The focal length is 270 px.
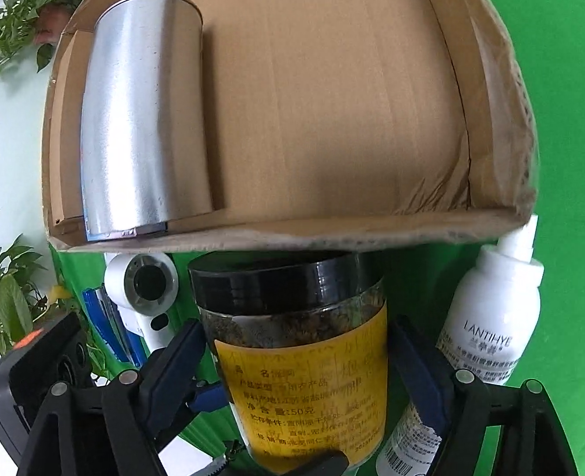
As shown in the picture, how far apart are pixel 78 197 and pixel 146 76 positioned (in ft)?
0.704

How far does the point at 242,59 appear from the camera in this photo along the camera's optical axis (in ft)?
0.518

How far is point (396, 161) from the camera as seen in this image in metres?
0.128

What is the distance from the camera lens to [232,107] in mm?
167

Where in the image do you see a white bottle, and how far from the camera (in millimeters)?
(490,329), 85 millimeters

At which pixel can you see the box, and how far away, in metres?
(340, 94), 0.135 metres

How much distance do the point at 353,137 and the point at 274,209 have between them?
6.3 centimetres

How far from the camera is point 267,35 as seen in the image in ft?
0.483

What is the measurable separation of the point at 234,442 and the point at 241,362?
0.944ft

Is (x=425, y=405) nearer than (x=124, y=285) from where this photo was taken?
Yes

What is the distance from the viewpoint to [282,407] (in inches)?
3.38

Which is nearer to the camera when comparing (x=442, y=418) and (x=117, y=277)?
(x=442, y=418)

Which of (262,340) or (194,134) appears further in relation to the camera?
(194,134)

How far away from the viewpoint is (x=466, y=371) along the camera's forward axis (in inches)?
2.83

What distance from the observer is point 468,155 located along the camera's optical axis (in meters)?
0.110

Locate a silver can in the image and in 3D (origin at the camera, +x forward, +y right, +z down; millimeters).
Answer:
(141, 116), at (124, -84, -67)

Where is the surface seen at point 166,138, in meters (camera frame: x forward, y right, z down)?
(0.133, -0.070, -0.055)

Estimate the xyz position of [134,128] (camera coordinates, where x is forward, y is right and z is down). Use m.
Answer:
(0.124, -0.087, -0.060)

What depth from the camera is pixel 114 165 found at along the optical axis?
0.124 meters
